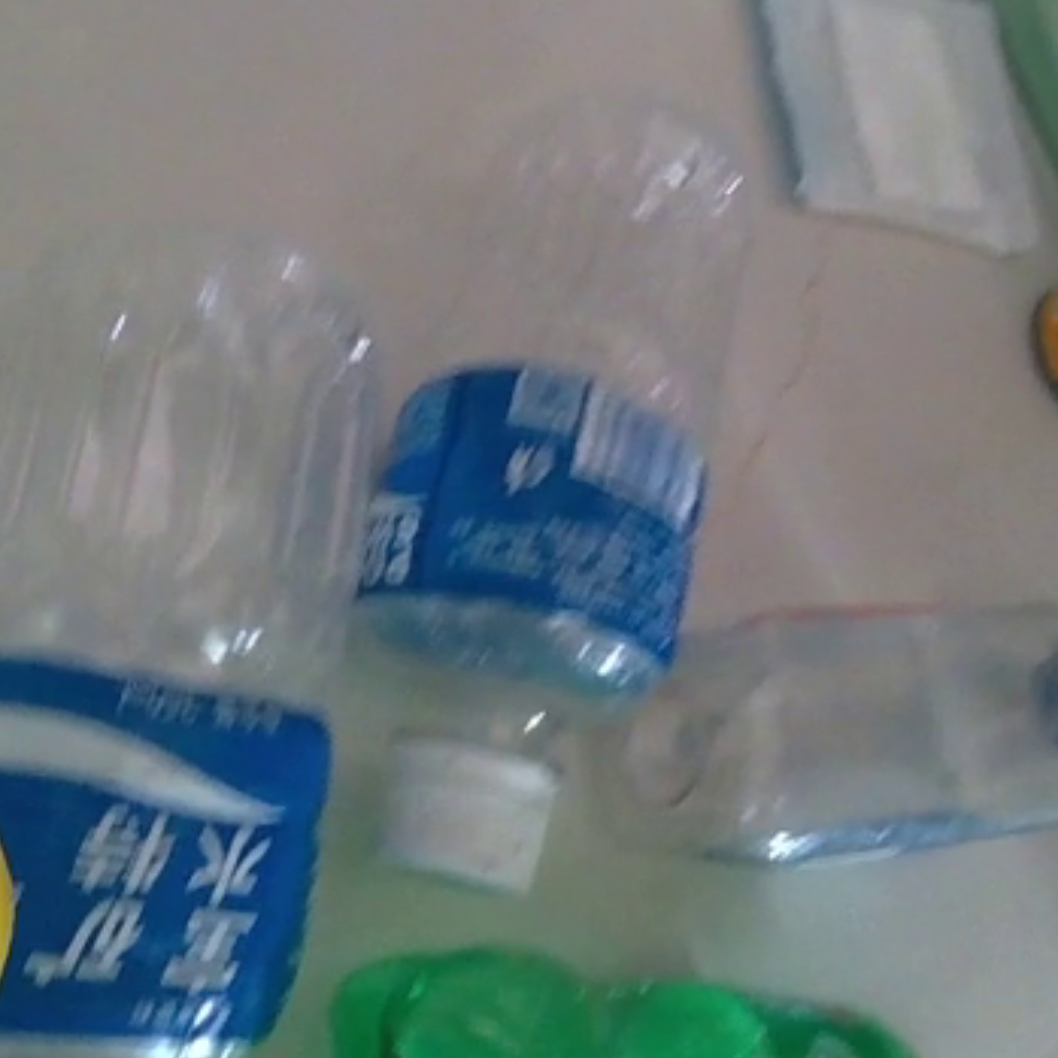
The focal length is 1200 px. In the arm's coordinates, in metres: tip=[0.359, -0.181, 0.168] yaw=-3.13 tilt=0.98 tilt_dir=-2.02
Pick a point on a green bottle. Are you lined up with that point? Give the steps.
Green bottle: at (607, 1056)
Where the gripper would land if it went straight down: (245, 879)
Gap right in the image: about 0.067 m
Gap up in the image: about -0.028 m
Image right, in the arm's axes = (cos(yaw), sin(yaw)) = (cos(-3.13), sin(-3.13)) = (-1.000, -0.012)
Image up, in the arm's axes = (-sin(yaw), cos(yaw)) = (0.012, -1.000)
Move = gap right * image right + gap up * image up = 0.067 * (-1.000, -0.012) + (-0.028) * (0.012, -1.000) = (-0.067, 0.027) m
New position = tip + move = (0.359, -0.181) + (-0.067, 0.027) = (0.292, -0.154) m
Distance to move = sqrt((-0.067)^2 + 0.027^2) = 0.072 m
Lined up (within 0.02 m)? 0.072 >= 0.02, so no
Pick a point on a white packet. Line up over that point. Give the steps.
White packet: at (895, 98)
Where the gripper would land if it went straight down: (245, 879)
Gap right in the image: about 0.207 m
Gap up in the image: about 0.239 m
Image right, in the arm's axes = (cos(yaw), sin(yaw)) = (cos(-3.13), sin(-3.13)) = (-1.000, -0.012)
Image up, in the arm's axes = (-sin(yaw), cos(yaw)) = (0.012, -1.000)
Move = gap right * image right + gap up * image up = 0.207 * (-1.000, -0.012) + 0.239 * (0.012, -1.000) = (-0.204, -0.241) m
New position = tip + move = (0.359, -0.181) + (-0.204, -0.241) = (0.155, -0.422) m
Distance to move = sqrt((-0.204)^2 + (-0.241)^2) = 0.316 m
Lined up before moving (within 0.02 m)? 0.316 >= 0.02, so no
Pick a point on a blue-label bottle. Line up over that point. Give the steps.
Blue-label bottle: at (156, 723)
Where the gripper would land if it went straight down: (245, 879)
Gap right in the image: about -0.015 m
Gap up in the image: about 0.019 m
Image right, in the arm's axes = (cos(yaw), sin(yaw)) = (cos(-3.13), sin(-3.13)) = (-1.000, -0.012)
Image up, in the arm's axes = (-sin(yaw), cos(yaw)) = (0.012, -1.000)
Move = gap right * image right + gap up * image up = -0.015 * (-1.000, -0.012) + 0.019 * (0.012, -1.000) = (0.015, -0.019) m
New position = tip + move = (0.359, -0.181) + (0.015, -0.019) = (0.374, -0.200) m
Distance to move = sqrt(0.015^2 + (-0.019)^2) = 0.024 m
Lined up before moving (within 0.02 m)? 0.024 >= 0.02, so no
